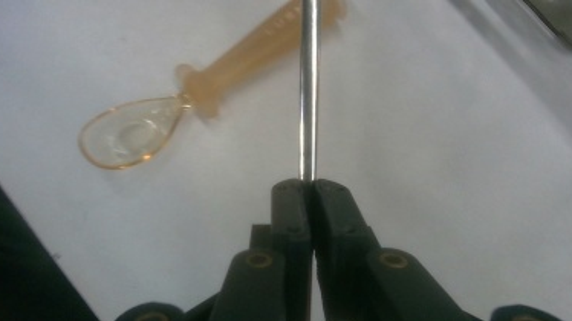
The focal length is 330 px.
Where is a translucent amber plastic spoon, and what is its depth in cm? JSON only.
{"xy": [126, 133], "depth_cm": 15.6}
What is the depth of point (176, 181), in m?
0.154
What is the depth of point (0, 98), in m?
0.159
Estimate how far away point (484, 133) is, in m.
0.152
